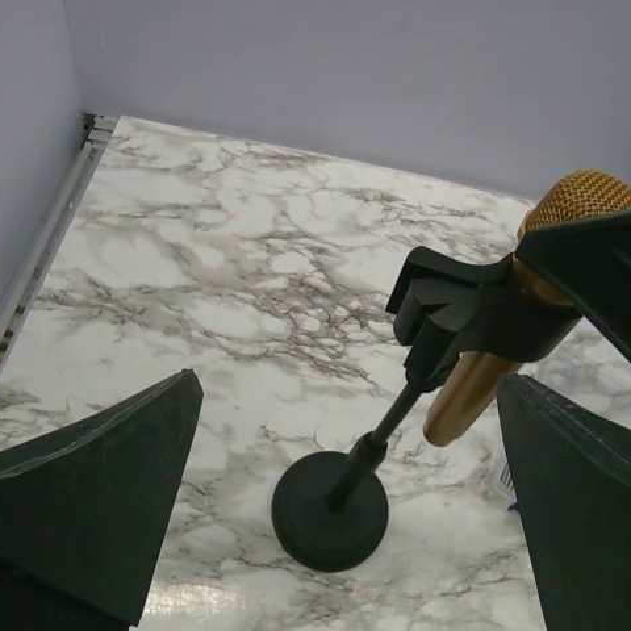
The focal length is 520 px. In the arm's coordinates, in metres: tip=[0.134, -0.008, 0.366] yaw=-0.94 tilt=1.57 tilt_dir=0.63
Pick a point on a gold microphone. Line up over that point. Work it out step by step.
Gold microphone: at (585, 193)
Spot straight below the gripper: (243, 618)
Offset right in the image ≈ 0.090 m
Offset up in the image ≈ 0.094 m
Image right, in the arm's axes = (cos(yaw), sin(yaw)) = (cos(-0.94), sin(-0.94)) = (0.590, -0.808)
Image up, in the arm's axes = (-sin(yaw), cos(yaw)) = (0.808, 0.590)
Move = offset right × image right + offset up × image up = 0.090 × (0.590, -0.808) + 0.094 × (0.808, 0.590) = (0.129, -0.017) m
Target = tip + move = (0.134, -0.008) + (0.129, -0.017) = (0.263, -0.025) m
Distance to move = √(0.129² + (-0.017)²) = 0.130 m
Lined up already (within 0.02 m)? 0.130 ≥ 0.02, so no
